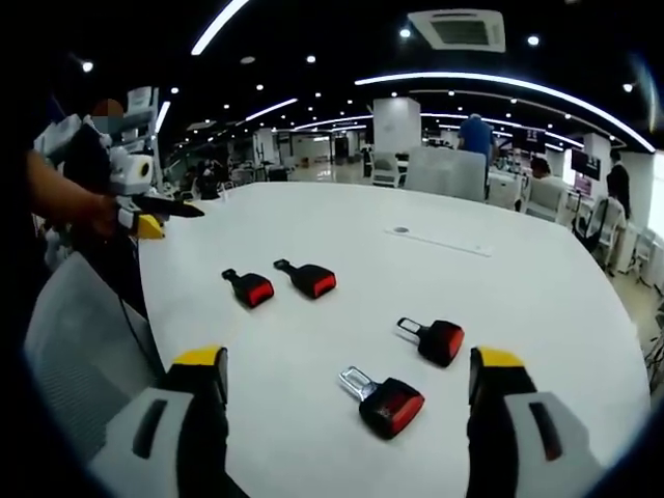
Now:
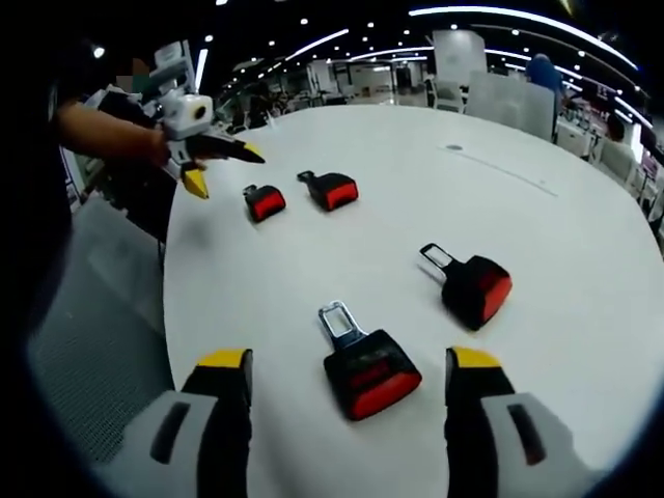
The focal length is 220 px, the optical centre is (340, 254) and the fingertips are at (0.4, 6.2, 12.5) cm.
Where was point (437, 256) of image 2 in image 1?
[409, 326]
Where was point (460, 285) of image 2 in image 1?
[430, 341]
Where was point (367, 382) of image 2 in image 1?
[394, 408]
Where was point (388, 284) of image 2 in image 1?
[379, 349]
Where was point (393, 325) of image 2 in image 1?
[392, 375]
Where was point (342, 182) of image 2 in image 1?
[324, 274]
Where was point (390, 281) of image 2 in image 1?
[380, 347]
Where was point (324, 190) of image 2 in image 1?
[309, 281]
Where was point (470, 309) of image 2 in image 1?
[440, 354]
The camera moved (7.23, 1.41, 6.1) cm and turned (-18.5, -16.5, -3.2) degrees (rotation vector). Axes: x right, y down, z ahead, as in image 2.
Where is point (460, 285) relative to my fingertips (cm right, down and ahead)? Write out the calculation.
In image 1: (430, 341)
Lens distortion: significant, but it mostly cancels in the depth
Corrected for the turn = (430, 341) rotated by (18.5, 16.5, 3.2) degrees = (501, 280)
Parallax in x = 501 - 460 = 41 px
Pixels from centre = 501 - 340 = 161 px
Depth = (focal length × move right - pixels from centre × move ahead) / parallax = (220 × 7.23 - 161 × 6.1) / 41 = (1590.6 - 982.1) / 41 = 608.5 / 41 = 14.8 cm
Right of the camera ≈ 9.1 cm
Down from the camera ≈ 2.4 cm
From the fingertips = (right, down, depth) - fingertips = (9.1, 2.4, 14.8) - (0.4, 6.2, 12.5) = (8.7, -3.8, 2.3) cm
Would closing now pinch that exact spot? no
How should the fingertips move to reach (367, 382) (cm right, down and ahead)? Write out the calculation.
In image 1: (394, 408)
Lens distortion: too large to triangulate
Depth ≈ 10.5 cm
Right of the camera ≈ 1.5 cm
Down from the camera ≈ 7.0 cm
From the fingertips = (right, down, depth) - fingertips = (1.5, 7.0, 10.5) - (0.4, 6.2, 12.5) = (1.1, 0.8, -2.0) cm
Would closing now pinch that exact spot? yes
